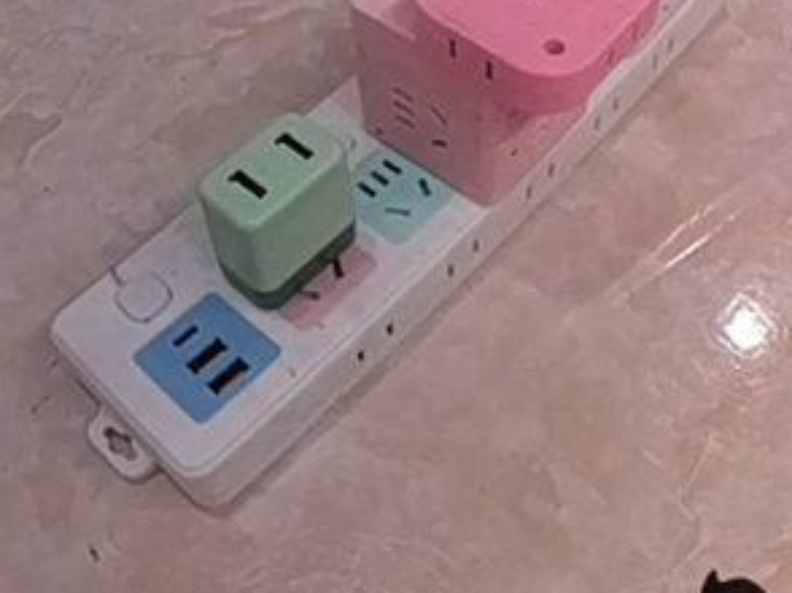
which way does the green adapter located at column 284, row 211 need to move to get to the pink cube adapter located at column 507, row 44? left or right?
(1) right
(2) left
1
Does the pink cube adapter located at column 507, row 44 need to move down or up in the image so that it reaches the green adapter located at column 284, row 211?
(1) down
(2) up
1
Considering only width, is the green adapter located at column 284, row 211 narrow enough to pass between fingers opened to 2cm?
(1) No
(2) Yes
1
